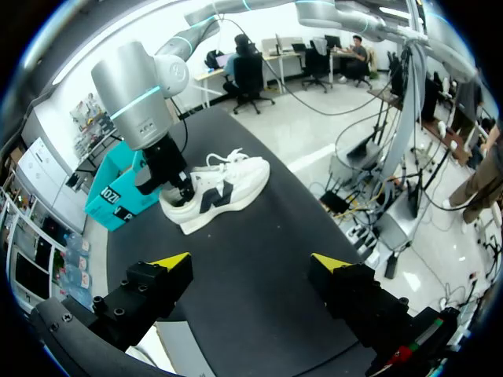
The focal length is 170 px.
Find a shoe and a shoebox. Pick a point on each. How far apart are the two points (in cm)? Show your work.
Shoe: pixel (225, 186), depth ≈ 37.8 cm
Shoebox: pixel (114, 202), depth ≈ 40.1 cm
Gap in the image plane ≈ 38.9 cm
Depth gap = 40.1 - 37.8 = 2.3 cm
Straight-line distance = √(gap in the image plane² + depth gap²) = √(38.9² + 2.3²) = 39.0 cm
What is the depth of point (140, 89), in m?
0.164
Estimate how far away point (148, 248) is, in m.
0.393
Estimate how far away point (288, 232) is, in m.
0.348
